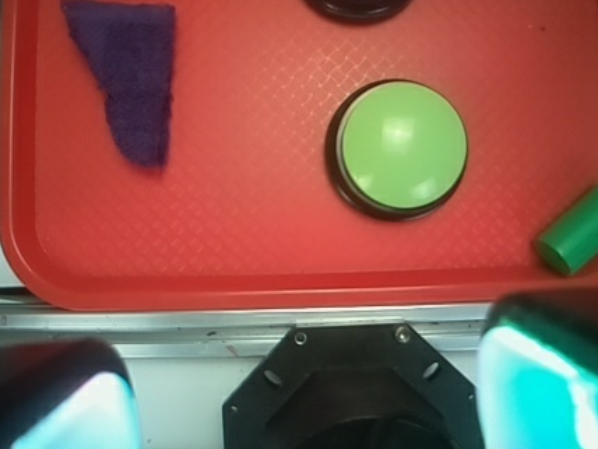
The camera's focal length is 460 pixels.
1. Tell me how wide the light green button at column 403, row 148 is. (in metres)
About 0.073 m.
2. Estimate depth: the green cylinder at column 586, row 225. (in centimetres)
About 27.8 cm.
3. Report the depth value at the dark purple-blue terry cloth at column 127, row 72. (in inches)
About 11.2 in.
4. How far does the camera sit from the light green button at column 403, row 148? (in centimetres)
About 26.2 cm.
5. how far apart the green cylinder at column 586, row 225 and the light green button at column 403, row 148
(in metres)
About 0.127 m.
